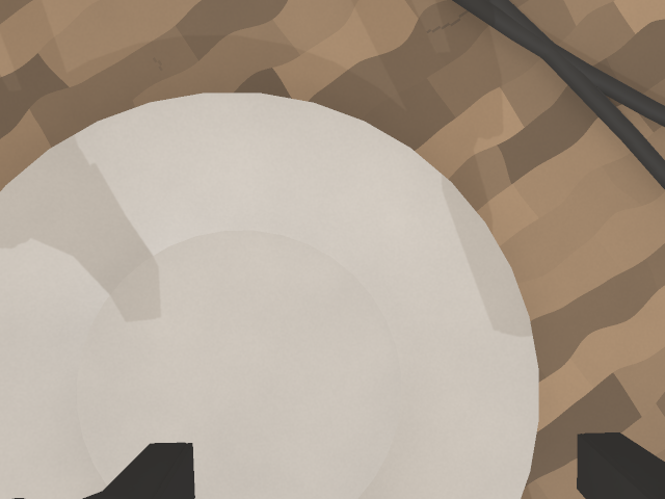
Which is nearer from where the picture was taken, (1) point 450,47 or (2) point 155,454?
(2) point 155,454

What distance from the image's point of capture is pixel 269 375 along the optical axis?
152 mm

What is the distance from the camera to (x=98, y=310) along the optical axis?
14.9cm

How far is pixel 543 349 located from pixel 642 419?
0.036 metres

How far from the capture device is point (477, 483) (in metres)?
0.147

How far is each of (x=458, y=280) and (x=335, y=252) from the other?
0.033 meters

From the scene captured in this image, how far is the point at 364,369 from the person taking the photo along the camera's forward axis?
15.3 cm

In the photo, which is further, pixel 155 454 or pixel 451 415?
pixel 451 415

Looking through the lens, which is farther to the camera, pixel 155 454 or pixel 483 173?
pixel 483 173

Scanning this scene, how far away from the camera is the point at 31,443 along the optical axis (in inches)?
5.64

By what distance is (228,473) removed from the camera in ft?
0.498

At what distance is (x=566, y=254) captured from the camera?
16.0 cm

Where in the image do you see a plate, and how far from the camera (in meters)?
[258, 312], 0.151 meters

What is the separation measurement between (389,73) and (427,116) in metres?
0.016

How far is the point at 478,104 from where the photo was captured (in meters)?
0.158

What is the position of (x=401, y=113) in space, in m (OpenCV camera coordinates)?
(0.019, -0.038, 0.157)

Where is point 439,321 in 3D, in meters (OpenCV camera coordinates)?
(0.028, 0.019, 0.148)

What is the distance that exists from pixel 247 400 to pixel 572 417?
0.092m
